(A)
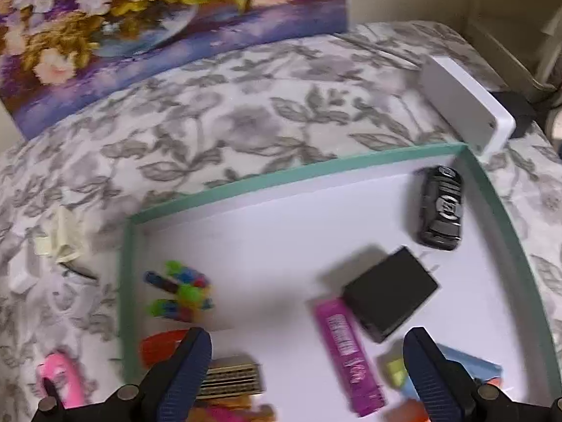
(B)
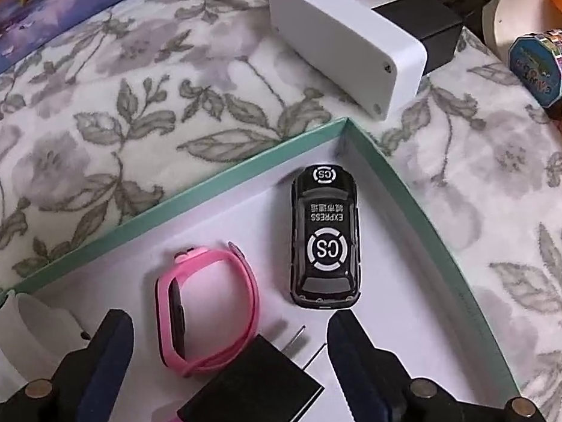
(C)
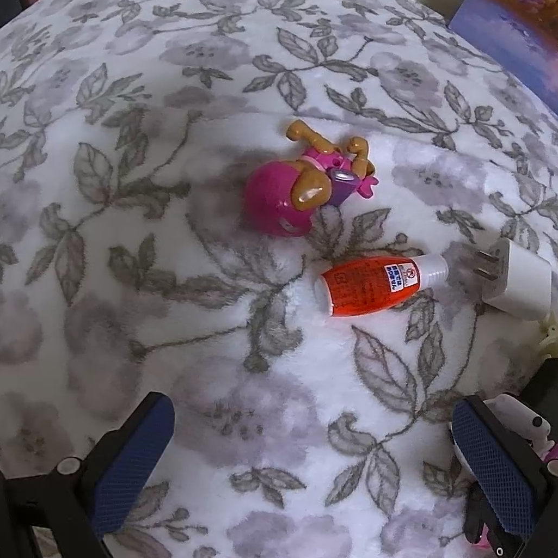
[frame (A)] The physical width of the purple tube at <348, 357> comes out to 22 mm.
